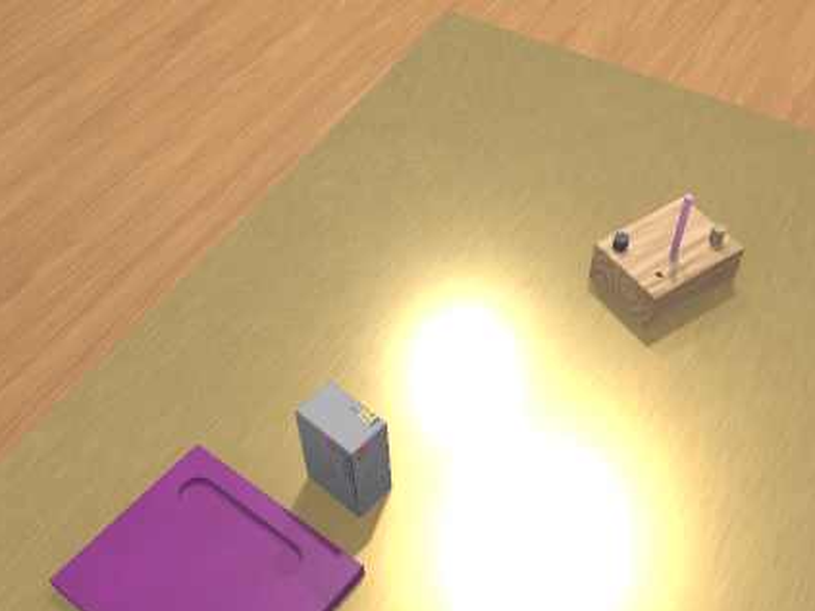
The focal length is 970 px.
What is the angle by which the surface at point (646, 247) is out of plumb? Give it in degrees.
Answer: 90
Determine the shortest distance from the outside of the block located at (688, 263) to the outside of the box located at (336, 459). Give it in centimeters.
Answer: 17
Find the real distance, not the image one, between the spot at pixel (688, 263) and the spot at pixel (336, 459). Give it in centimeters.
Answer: 23
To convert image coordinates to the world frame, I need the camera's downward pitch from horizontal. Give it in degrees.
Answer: 49
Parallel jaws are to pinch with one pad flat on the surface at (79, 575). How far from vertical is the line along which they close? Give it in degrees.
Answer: 0
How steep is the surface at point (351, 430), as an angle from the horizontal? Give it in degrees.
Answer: 0
